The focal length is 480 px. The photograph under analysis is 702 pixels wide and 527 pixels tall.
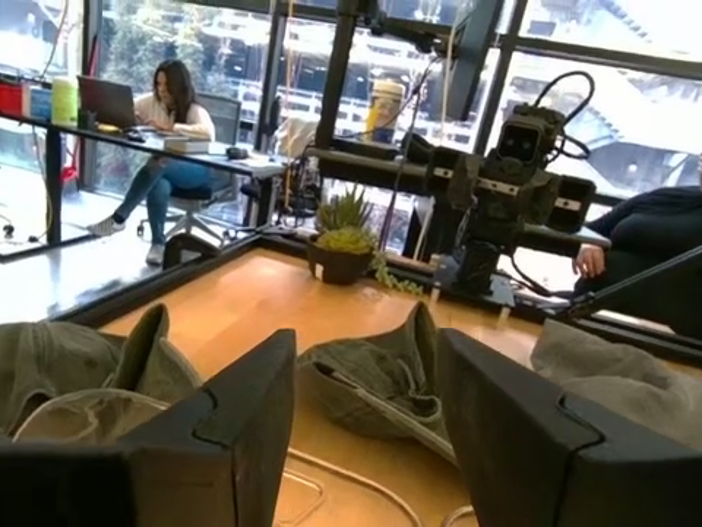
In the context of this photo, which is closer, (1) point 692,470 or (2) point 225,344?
(1) point 692,470

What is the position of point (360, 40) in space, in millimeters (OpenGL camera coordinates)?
(22, 573, -1222)

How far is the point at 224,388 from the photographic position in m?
0.071

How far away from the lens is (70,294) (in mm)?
2465

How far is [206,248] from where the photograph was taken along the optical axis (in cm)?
68.5

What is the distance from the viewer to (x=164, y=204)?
3.294 metres

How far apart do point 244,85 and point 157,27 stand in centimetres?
86.3

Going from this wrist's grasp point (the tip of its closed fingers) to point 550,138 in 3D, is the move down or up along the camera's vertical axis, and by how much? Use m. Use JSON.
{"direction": "up", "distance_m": 0.165}

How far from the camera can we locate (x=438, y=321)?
0.677 meters

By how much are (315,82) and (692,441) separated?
3.492 meters

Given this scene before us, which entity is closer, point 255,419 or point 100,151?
point 255,419

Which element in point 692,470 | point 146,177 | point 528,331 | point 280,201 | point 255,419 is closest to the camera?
point 692,470

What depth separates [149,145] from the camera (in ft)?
7.423

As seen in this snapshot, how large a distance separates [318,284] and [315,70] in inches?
125.91

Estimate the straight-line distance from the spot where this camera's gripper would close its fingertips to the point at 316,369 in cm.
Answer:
29.2

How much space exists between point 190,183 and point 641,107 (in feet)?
10.714

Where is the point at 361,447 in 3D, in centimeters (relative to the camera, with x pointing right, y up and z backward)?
(0.8, -14.8, -38.1)

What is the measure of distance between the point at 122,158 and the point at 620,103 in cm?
392.6

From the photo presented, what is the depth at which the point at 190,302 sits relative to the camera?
0.569 metres

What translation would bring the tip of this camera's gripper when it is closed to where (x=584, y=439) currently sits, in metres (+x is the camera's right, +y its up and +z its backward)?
(0.027, -0.002, 0.048)

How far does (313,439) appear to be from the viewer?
0.378 meters

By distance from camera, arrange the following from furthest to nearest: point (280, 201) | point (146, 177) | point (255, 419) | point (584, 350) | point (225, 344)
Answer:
point (146, 177)
point (280, 201)
point (584, 350)
point (225, 344)
point (255, 419)

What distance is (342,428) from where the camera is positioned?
1.314ft

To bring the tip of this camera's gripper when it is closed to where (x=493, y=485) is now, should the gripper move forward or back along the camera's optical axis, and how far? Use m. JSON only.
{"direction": "back", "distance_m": 0.034}

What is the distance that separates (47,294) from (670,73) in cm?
421.6

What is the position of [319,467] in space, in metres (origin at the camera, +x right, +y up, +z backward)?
(-0.024, -0.152, -0.350)

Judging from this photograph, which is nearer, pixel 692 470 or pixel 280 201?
pixel 692 470
